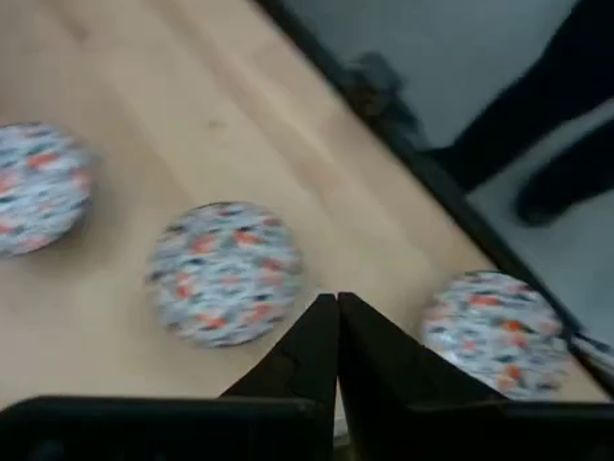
Find the depth of the spot at [12, 300].
[1] 33.1in
[2] 7.1in
[3] 15.3in
[4] 71.7in
3
depth of the spot at [75, 131]
[1] 30.1in
[2] 90.6in
[3] 17.4in
[4] 52.2in
3
Is the distance from the camera to the spot at [580, 357] greater than the distance to the spot at [368, 317]?
[1] No
[2] Yes
2
How far does the spot at [203, 229] lie from the point of view of this shot?
[1] 8.4in
[2] 4.9in
[3] 14.5in
3
Is distance camera to the spot at [83, 240] smaller than 8.1in?
[1] No
[2] Yes
1
